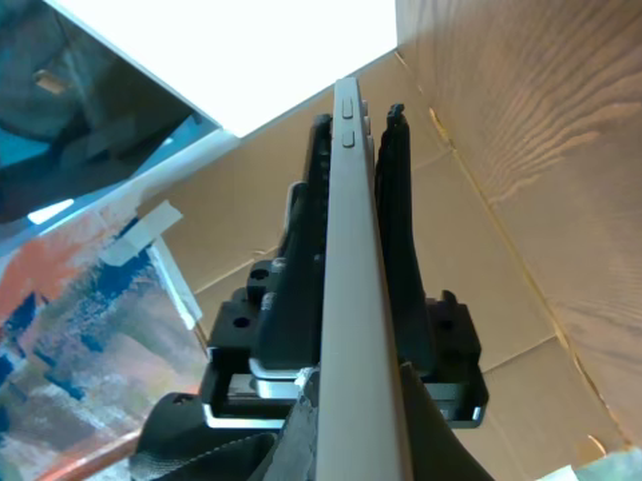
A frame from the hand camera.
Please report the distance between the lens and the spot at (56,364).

89.8 centimeters

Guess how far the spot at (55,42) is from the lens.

54.5 centimeters

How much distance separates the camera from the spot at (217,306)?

84.2 centimeters

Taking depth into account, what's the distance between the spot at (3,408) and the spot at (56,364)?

14.3 centimeters

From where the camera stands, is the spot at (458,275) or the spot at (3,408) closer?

the spot at (458,275)

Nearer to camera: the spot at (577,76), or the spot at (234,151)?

the spot at (577,76)

